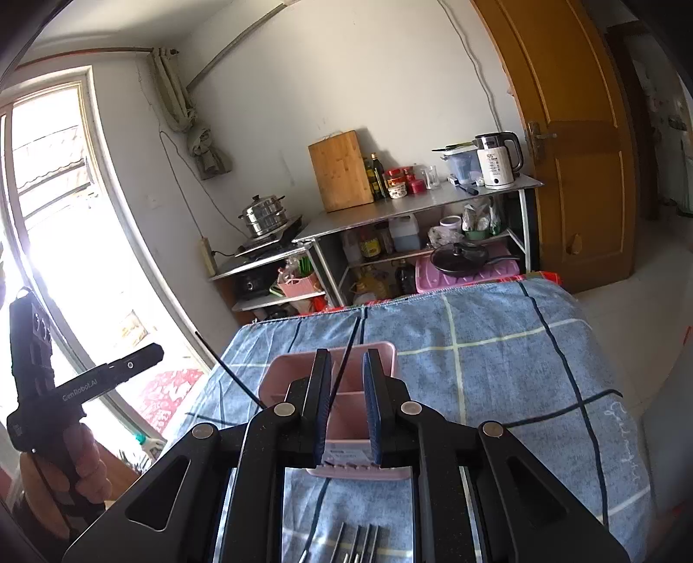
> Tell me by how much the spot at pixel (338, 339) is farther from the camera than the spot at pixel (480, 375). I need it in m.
0.190
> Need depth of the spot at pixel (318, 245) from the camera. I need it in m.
1.301
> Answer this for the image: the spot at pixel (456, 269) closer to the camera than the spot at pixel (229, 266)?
yes
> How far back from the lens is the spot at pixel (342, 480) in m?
0.270
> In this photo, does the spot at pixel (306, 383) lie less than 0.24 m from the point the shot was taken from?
yes
